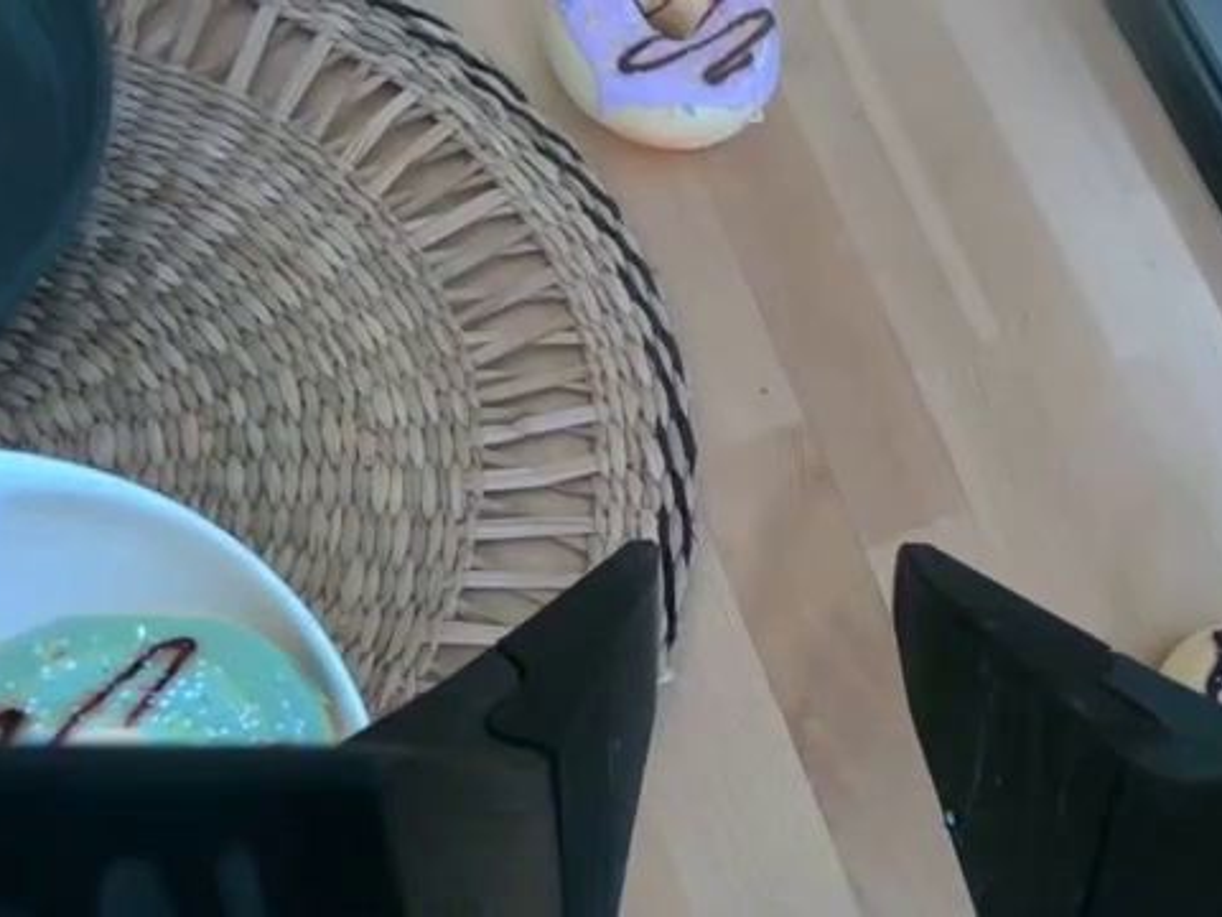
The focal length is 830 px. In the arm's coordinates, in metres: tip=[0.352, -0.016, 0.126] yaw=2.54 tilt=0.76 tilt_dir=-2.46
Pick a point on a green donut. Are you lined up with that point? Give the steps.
Green donut: pixel (108, 701)
Going straight down, the gripper lands at: (615, 685)
Gap right in the picture: about -0.110 m
Gap up in the picture: about -0.010 m
Picture right, in the arm's axes = (cos(yaw), sin(yaw)) = (cos(2.54), sin(2.54)) = (-0.824, 0.566)
Picture up, in the arm's axes = (-sin(yaw), cos(yaw)) = (-0.566, -0.824)
Move = gap right * picture right + gap up * picture up = -0.110 * (-0.824, 0.566) + (-0.010) * (-0.566, -0.824) = (0.096, -0.054) m
New position = tip + move = (0.352, -0.016) + (0.096, -0.054) = (0.448, -0.070) m
Length of the move = sqrt(0.096^2 + (-0.054)^2) = 0.110 m
Lined up (within 0.02 m)? 0.110 >= 0.02, so no
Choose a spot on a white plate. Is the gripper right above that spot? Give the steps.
White plate: pixel (47, 523)
Going straight down, the gripper lands at: (615, 685)
Gap right in the picture: about -0.140 m
Gap up in the picture: about 0.030 m
Picture right, in the arm's axes = (cos(yaw), sin(yaw)) = (cos(2.54), sin(2.54)) = (-0.824, 0.566)
Picture up, in the arm's axes = (-sin(yaw), cos(yaw)) = (-0.566, -0.824)
Move = gap right * picture right + gap up * picture up = -0.140 * (-0.824, 0.566) + 0.030 * (-0.566, -0.824) = (0.098, -0.104) m
New position = tip + move = (0.352, -0.016) + (0.098, -0.104) = (0.450, -0.120) m
Length of the move = sqrt(0.098^2 + (-0.104)^2) = 0.143 m
Lined up (within 0.02 m)? 0.143 >= 0.02, so no
